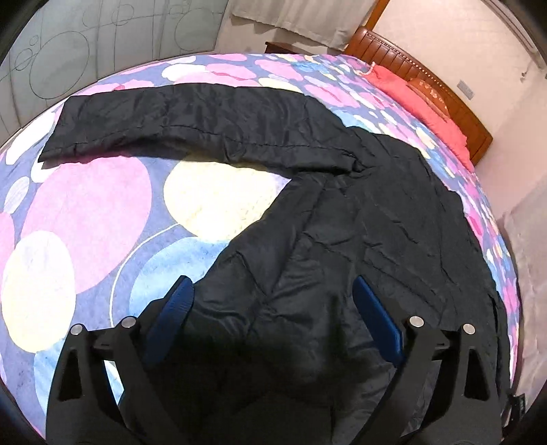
Q: What distance separates the spot at column 248, row 123 from the camera? (Unit: inches) Round it.
A: 9 inches.
Q: the depth at the spot at column 230, row 264? (Unit: inches) Round it.
A: 5 inches from the camera.
Q: Need depth of the spot at column 346, row 68 from the camera. (Unit: inches) Round it.
A: About 37 inches.
Q: Estimate, in the real 3D scene, the distance from the spot at column 346, row 68 to the spot at column 382, row 332. (Unit: inches) Round it.
A: About 53 inches apart.
Q: How much is the distance from the spot at column 240, row 205 to the spot at column 230, row 264? (Unit: inches) Round it.
A: Best guess: 3 inches.
Q: In this picture, how far from the camera is the spot at column 240, row 205? (Unit: inches) Round it.
A: Around 7 inches.
Q: How far is the spot at column 382, row 332 from where the picture was taken? (Unit: inches) Round it.
A: Estimated at 3 inches.
